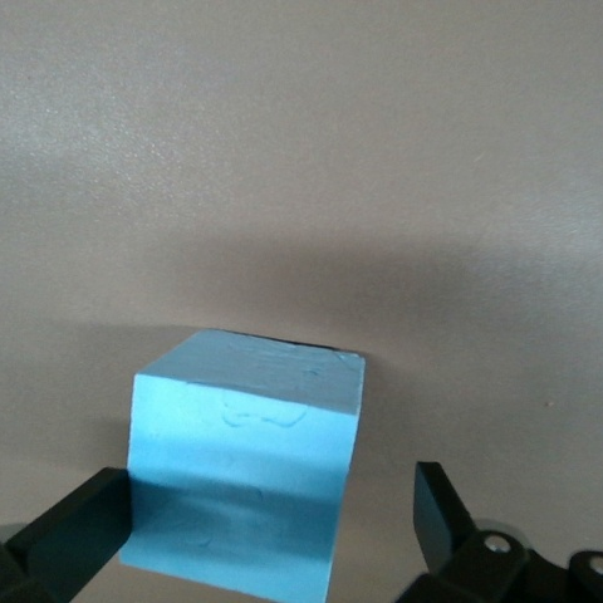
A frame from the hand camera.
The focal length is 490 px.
Tell me the end-effector-frame translation to the blue block seen at [243, 466]. I need it in centimeters. A rough figure will do. Return JSON. Count right and down and forward as positive.
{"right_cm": -1, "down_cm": -2, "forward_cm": -3}
